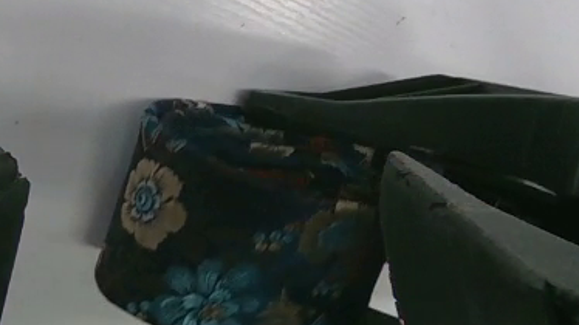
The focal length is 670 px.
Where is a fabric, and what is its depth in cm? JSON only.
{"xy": [245, 245], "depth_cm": 18.2}
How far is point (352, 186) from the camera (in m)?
0.19
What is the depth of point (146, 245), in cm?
18.8
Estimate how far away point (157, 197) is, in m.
0.19
